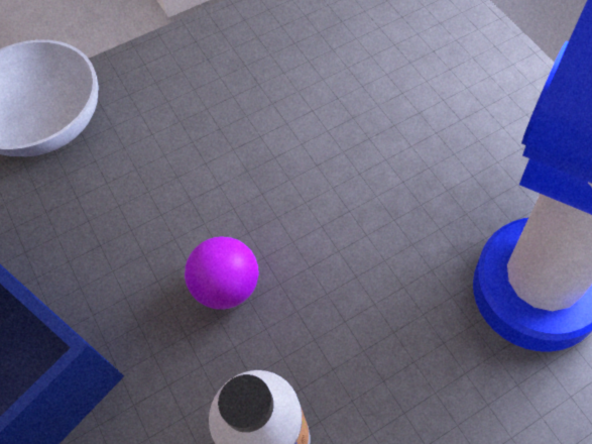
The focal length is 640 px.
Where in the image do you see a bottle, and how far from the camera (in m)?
[260,425], 0.366 m

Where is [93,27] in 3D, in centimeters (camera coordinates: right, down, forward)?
(-60.7, -58.6, 201.2)

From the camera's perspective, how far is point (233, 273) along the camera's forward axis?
1.595 feet

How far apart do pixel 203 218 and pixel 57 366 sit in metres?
0.181

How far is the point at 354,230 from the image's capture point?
1.809ft

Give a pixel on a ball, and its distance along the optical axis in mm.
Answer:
(221,272), 484 mm

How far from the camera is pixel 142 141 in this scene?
24.28 inches

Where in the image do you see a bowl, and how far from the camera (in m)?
[26,98], 0.648 m

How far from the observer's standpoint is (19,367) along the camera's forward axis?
1.697 ft

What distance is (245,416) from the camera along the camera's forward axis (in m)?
0.362

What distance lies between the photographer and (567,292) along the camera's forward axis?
0.432 metres

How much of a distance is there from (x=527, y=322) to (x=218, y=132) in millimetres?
328

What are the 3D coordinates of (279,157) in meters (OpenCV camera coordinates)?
(-0.014, -0.059, 0.595)

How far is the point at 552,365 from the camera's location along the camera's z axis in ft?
1.571

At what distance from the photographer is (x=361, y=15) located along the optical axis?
0.673 meters
